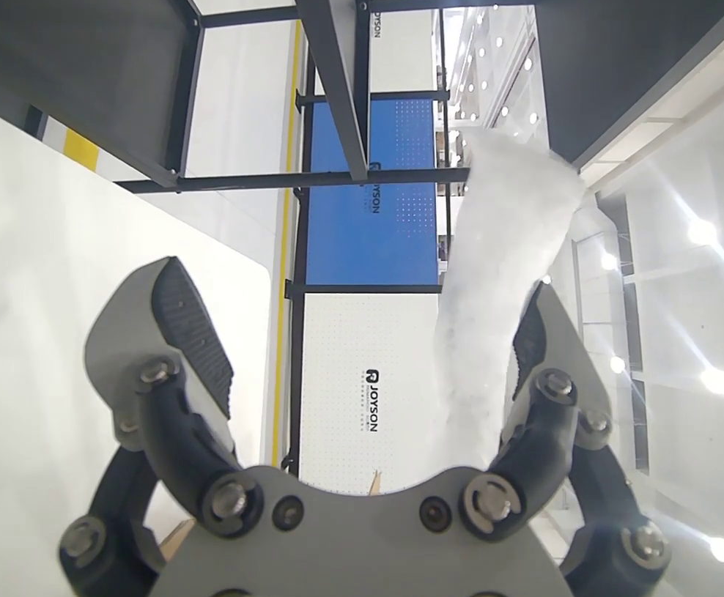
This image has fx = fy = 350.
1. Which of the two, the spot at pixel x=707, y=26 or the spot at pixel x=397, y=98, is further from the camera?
spot at pixel x=397, y=98
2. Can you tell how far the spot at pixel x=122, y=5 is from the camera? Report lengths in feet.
1.5
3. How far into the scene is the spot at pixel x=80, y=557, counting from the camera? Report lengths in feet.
0.2
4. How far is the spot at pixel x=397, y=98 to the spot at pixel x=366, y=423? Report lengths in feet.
7.6
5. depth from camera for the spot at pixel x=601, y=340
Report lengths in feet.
17.2
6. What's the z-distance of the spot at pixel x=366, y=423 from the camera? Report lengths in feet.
7.9
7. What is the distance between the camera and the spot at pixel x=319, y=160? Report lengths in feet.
8.5
